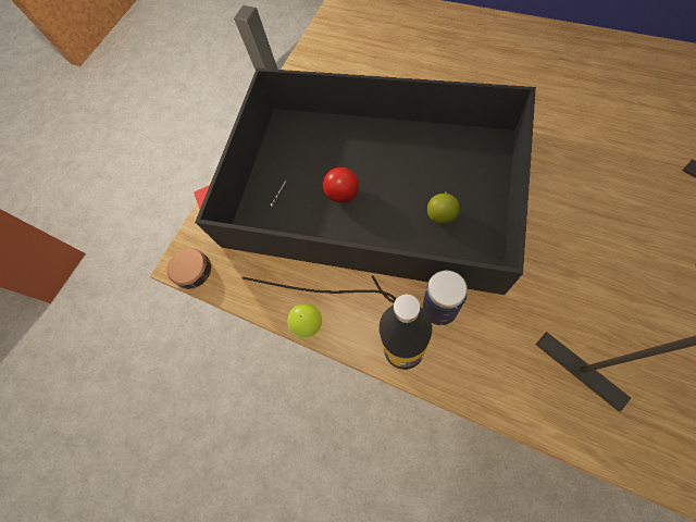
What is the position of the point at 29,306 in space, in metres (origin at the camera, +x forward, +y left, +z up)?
(1.621, 1.334, -0.189)

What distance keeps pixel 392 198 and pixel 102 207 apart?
1.533 meters

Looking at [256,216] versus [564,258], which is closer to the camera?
[564,258]

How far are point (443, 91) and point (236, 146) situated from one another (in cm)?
45.6

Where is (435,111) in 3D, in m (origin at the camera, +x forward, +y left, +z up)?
(0.873, -0.198, 0.338)

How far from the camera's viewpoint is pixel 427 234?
2.636 ft

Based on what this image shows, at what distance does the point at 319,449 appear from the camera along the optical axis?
1.281 meters

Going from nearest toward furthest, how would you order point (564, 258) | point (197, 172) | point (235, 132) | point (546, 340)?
point (546, 340) → point (564, 258) → point (235, 132) → point (197, 172)

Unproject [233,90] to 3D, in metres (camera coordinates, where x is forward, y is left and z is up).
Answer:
(1.942, 0.577, 0.855)

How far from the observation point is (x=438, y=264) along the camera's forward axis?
26.47 inches

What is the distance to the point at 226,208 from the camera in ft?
2.744

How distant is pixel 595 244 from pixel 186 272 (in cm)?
82.3

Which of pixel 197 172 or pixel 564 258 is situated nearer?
pixel 564 258

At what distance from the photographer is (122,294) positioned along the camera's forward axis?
62.53 inches

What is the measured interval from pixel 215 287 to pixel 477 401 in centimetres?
56.1

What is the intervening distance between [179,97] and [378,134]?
1.506 meters

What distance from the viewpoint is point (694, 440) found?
61.7cm

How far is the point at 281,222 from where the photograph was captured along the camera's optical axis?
85.7cm

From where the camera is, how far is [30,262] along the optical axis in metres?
1.477

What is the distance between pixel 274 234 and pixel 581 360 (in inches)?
23.05

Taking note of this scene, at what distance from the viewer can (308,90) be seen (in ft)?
2.954

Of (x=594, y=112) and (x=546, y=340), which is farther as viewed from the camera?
(x=594, y=112)

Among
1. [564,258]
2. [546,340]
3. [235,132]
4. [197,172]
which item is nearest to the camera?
[546,340]
